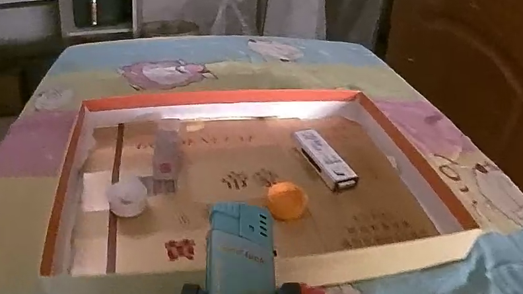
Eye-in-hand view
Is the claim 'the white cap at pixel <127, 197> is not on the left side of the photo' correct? no
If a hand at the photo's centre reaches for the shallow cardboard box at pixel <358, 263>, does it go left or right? right
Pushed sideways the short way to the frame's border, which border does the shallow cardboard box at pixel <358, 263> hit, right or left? right
